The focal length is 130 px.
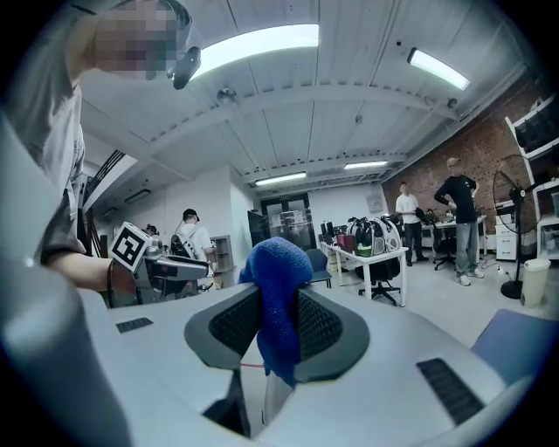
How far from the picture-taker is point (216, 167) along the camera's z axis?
2.71m

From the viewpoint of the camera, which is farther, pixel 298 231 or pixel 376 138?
pixel 298 231

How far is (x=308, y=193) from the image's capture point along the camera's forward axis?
477.0cm

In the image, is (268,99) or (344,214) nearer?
(268,99)

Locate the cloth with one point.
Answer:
[277,298]

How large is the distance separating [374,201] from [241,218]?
473.9 cm

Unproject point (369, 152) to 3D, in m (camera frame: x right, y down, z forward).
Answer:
(2.388, -1.801, 2.886)

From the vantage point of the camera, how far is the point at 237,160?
268.1cm

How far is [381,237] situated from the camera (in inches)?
48.45

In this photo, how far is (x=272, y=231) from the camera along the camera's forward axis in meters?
4.92

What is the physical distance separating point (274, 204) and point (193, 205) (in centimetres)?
294.8

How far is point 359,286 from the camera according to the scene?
79.65 inches

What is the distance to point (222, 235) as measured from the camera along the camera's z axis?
249.9 cm

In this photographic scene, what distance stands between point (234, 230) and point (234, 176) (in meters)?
1.28

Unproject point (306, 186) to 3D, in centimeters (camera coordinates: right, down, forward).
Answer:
(92.7, -119.2, 452.7)

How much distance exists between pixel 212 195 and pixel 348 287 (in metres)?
3.27

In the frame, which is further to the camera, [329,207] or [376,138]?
[329,207]

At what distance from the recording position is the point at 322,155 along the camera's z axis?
299.8 centimetres
